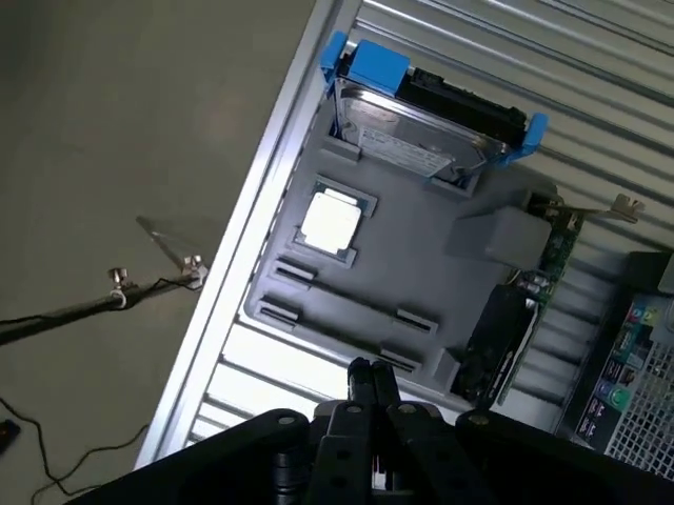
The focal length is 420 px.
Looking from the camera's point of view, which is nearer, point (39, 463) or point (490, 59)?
point (490, 59)

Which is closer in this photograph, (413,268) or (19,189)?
(413,268)

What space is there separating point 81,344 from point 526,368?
53.45 inches

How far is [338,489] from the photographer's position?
0.074 metres

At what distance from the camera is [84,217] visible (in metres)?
1.273

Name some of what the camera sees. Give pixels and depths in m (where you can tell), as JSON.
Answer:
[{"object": "ram", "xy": [518, 316], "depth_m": 0.287}, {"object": "holder", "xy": [348, 305], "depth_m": 0.356}, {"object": "cable", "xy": [63, 310]}, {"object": "floor", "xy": [116, 126], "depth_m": 1.266}, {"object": "metal bracket", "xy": [621, 205], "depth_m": 0.237}]

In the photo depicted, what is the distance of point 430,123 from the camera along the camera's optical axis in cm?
21.3

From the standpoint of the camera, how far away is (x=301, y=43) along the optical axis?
0.361 metres

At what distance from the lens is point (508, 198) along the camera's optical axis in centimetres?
35.3

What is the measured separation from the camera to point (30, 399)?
1.310 meters

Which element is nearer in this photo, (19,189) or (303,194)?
(303,194)

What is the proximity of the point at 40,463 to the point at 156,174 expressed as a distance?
999 millimetres

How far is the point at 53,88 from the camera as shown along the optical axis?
1.269 meters

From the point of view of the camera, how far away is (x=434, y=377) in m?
0.357

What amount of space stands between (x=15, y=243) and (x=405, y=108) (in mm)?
1498

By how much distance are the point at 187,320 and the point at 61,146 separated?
66.6cm

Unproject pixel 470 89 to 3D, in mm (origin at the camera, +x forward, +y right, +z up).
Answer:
(361, 117, 147)

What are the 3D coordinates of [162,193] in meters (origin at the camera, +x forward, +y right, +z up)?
(1.266, -0.532, 0.197)
